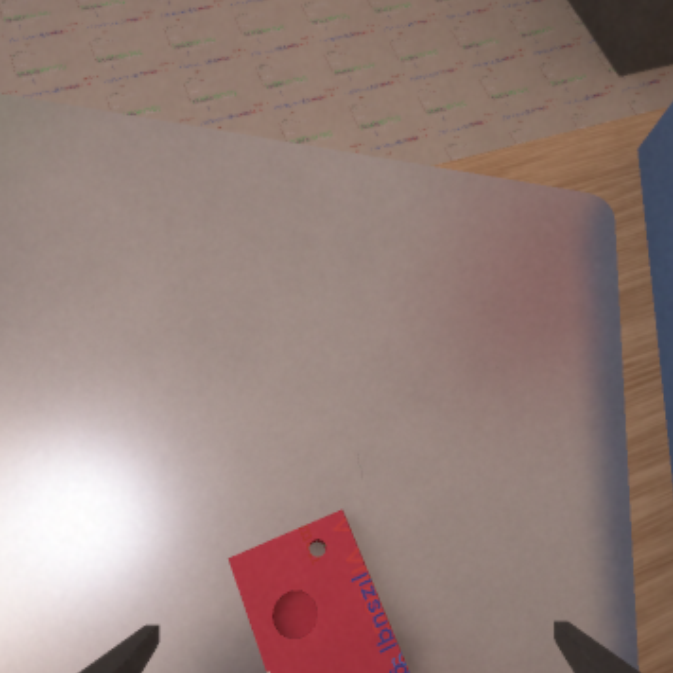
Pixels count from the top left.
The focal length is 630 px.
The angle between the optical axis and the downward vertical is 24°.
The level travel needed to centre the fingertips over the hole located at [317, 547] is 3 centimeters.
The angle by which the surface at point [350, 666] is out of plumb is 90°.
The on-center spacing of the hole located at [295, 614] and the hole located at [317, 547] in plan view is 2 centimeters.
